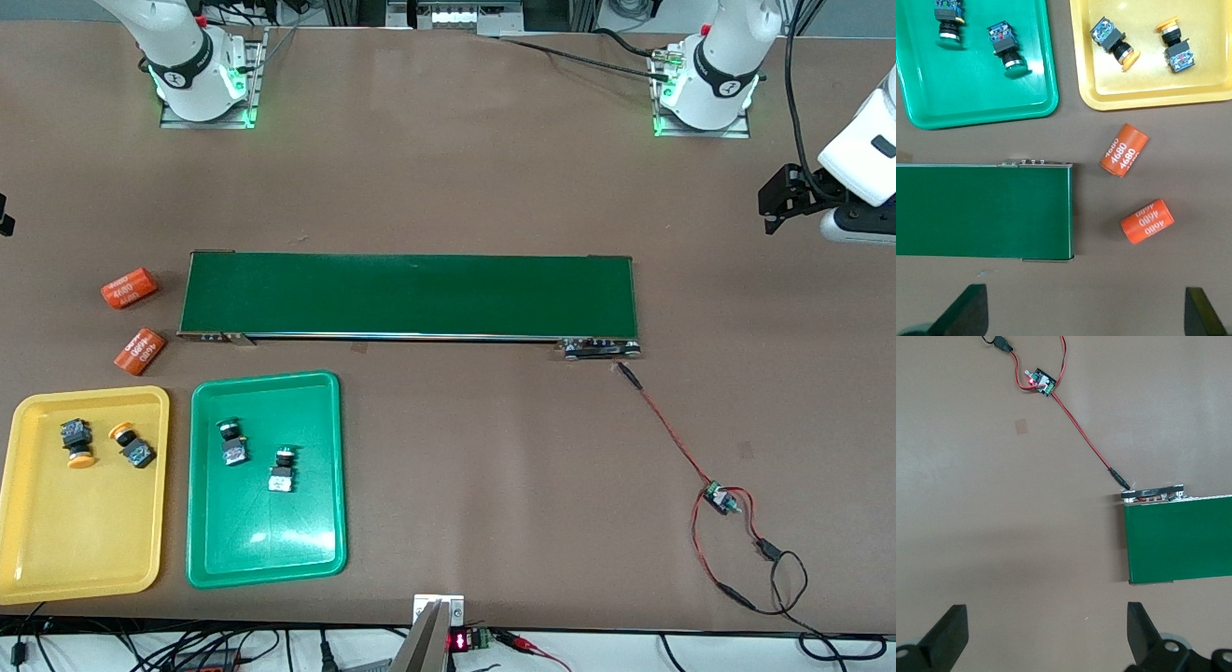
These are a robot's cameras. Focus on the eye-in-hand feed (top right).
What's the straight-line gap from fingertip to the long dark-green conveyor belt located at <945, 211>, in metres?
0.442
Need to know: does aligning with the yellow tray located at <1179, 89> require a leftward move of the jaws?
nope
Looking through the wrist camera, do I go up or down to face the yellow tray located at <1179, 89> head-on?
up
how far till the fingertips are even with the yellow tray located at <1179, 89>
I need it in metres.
0.401
